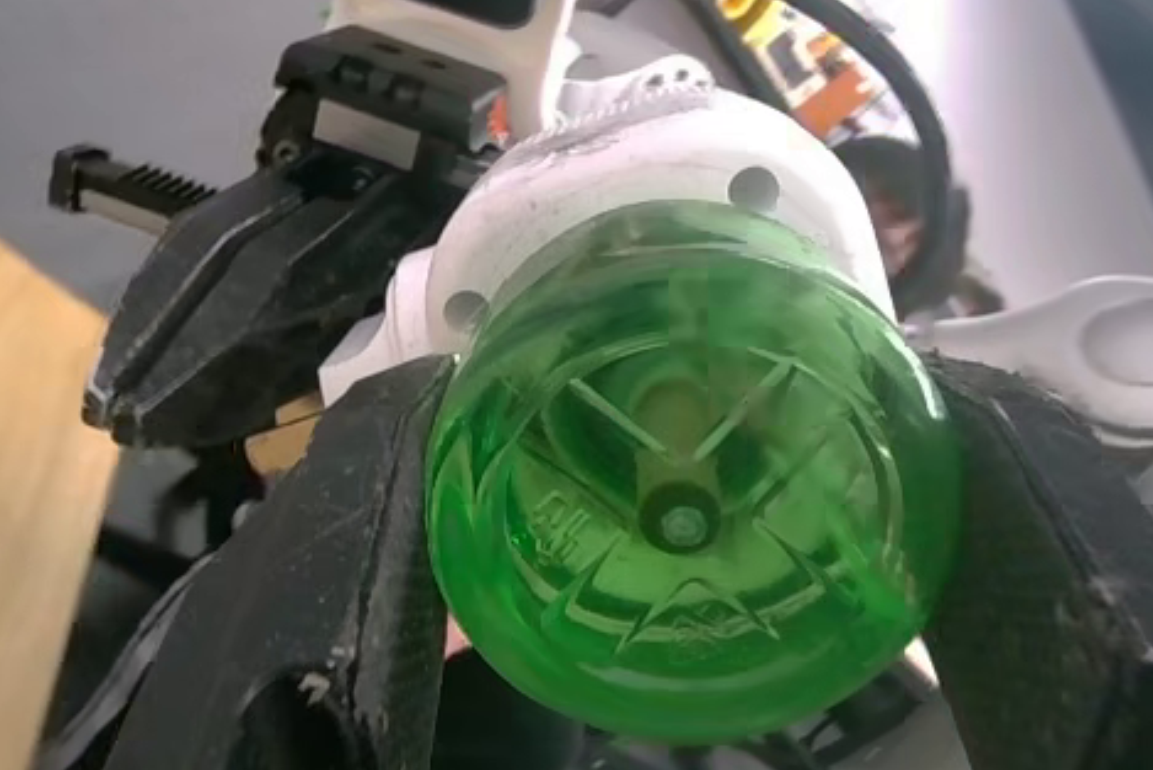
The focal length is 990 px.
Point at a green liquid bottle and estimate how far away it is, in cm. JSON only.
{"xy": [692, 461], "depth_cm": 8.1}
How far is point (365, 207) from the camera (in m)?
0.167
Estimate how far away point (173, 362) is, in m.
0.125
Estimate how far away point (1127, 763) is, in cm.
6.2
